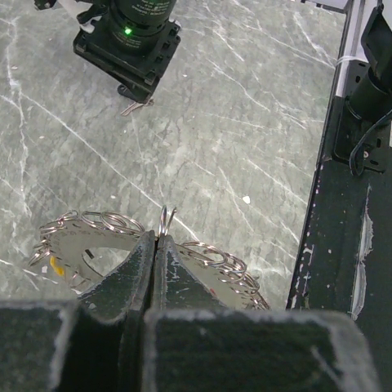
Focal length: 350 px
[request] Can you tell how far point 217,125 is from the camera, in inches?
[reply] Looks like 19.1 inches.
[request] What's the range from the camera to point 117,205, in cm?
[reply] It's about 41.2 centimeters away.
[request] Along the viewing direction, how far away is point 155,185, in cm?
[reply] Its depth is about 43.0 centimeters.
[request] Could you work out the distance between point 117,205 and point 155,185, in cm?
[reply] About 5.3 centimeters.
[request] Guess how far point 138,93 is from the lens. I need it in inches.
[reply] The camera is 17.4 inches from point 138,93.
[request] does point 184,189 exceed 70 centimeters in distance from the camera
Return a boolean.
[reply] False
